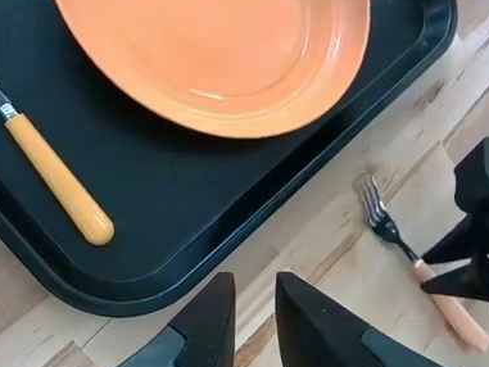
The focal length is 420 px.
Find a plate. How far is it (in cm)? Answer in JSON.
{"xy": [236, 57], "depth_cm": 32.7}
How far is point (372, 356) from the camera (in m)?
0.064
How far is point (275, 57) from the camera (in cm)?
33.8
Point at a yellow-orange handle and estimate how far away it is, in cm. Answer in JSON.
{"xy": [80, 204], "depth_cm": 27.2}
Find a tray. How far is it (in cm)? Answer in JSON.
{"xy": [188, 186], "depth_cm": 30.8}
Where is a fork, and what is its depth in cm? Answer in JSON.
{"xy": [458, 318], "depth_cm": 38.7}
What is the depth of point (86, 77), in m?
0.288
